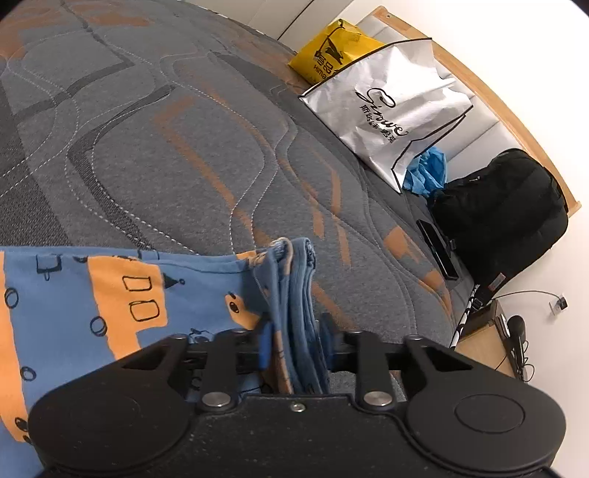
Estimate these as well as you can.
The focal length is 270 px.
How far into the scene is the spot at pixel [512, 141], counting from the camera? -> ~840 millimeters.
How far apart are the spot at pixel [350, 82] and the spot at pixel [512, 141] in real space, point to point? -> ~852 millimeters.
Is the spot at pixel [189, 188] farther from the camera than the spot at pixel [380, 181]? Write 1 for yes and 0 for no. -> 0
